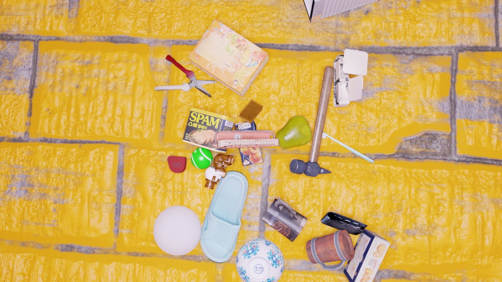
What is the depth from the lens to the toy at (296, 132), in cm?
106.5
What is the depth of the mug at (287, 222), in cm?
102.1
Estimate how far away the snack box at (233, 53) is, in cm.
108.8
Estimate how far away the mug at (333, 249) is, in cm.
100.7
